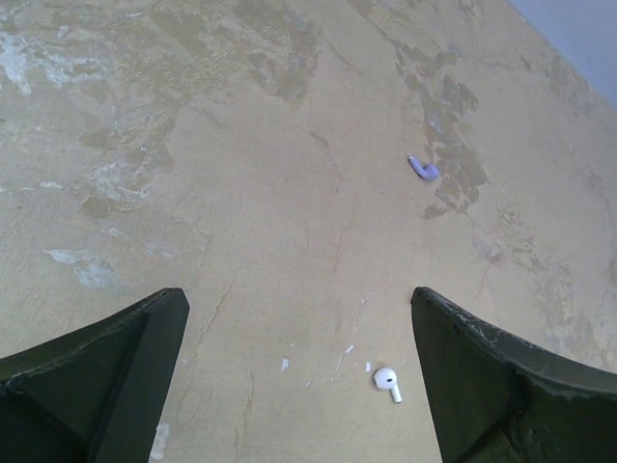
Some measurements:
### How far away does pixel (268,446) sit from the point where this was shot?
24.8 centimeters

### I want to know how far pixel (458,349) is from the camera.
9.9 centimeters

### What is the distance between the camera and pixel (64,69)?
21.6 centimeters

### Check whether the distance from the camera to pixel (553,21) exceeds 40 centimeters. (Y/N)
Y

